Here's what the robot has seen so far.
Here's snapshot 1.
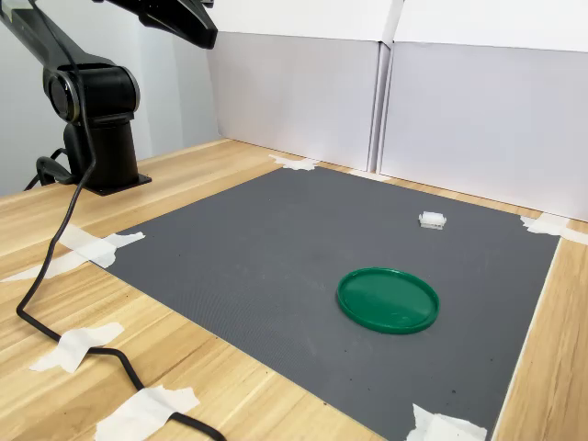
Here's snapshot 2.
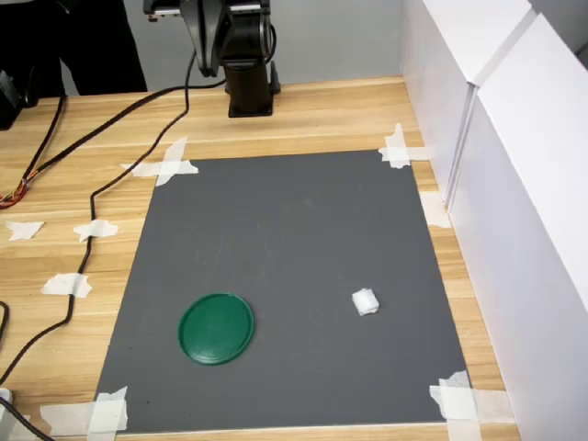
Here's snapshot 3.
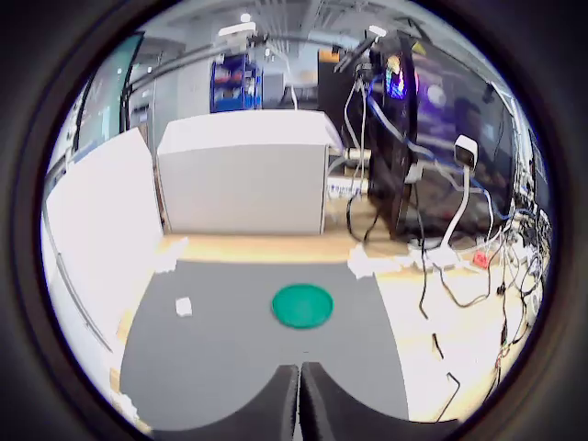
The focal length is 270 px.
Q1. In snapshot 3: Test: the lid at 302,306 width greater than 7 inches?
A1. Nope

